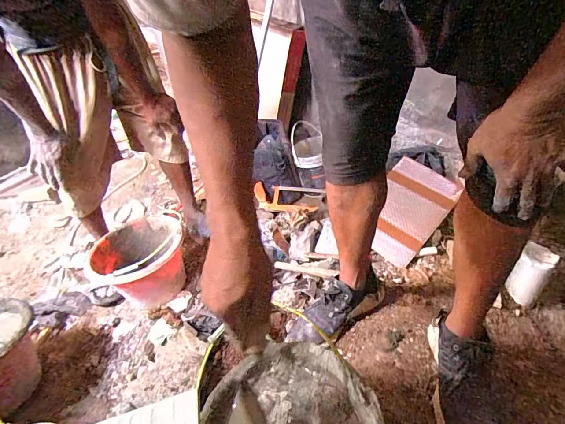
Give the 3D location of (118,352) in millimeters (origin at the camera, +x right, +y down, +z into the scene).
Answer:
(-469, 402, 1012)

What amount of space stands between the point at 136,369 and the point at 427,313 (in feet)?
2.542

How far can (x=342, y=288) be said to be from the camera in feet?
2.732

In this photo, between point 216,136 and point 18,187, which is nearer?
point 216,136

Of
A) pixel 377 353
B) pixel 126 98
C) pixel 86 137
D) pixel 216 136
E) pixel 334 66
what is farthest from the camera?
pixel 126 98

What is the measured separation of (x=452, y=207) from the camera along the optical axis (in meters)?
1.211

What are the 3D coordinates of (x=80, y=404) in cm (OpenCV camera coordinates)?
(-51.1, 48.8, 89.9)

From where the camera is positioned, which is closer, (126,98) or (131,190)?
(126,98)

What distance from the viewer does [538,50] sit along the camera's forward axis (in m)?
0.426

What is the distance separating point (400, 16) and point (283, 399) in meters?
0.610

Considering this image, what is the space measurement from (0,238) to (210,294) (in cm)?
163.8

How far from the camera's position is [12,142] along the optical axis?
2.168 metres

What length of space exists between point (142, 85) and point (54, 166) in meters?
0.356

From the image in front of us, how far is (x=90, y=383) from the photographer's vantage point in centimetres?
94.5

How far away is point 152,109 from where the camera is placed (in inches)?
44.48

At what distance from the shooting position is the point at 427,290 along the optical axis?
1.003m

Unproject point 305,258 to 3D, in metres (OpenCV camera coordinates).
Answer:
(0.073, 0.142, 1.079)

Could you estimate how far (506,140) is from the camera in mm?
446

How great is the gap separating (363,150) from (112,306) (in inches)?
38.62

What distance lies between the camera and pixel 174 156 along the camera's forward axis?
1.231 meters

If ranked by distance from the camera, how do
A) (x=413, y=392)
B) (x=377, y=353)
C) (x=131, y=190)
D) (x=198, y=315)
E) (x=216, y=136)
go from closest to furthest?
(x=216, y=136)
(x=413, y=392)
(x=377, y=353)
(x=198, y=315)
(x=131, y=190)

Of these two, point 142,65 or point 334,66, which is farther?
point 142,65

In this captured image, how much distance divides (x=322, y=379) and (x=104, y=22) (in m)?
1.051
